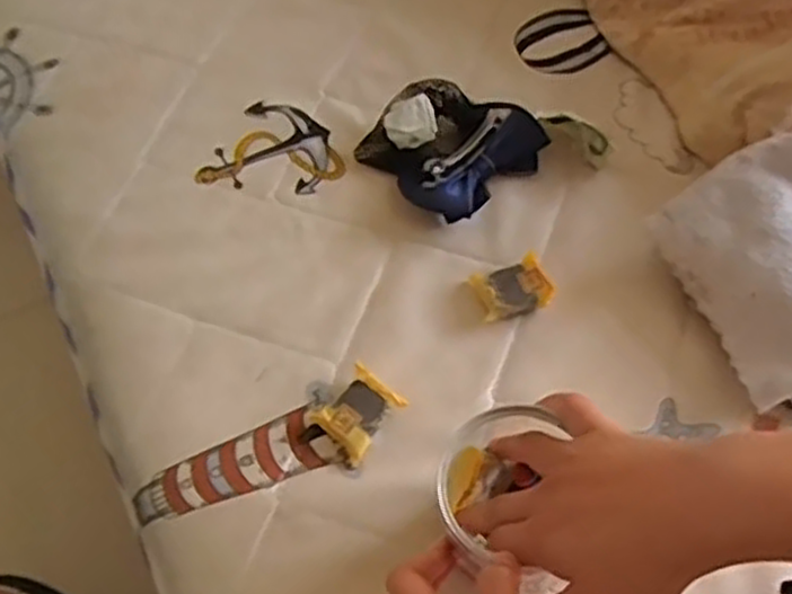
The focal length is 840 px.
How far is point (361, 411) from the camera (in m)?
0.541
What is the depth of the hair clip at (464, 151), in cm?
62.7
